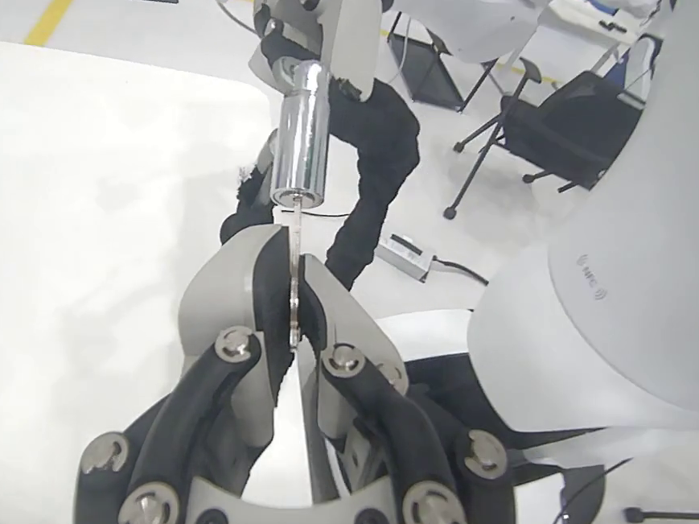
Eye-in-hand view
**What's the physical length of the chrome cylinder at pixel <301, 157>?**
2.0 inches

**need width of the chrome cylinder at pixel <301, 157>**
0.7 inches

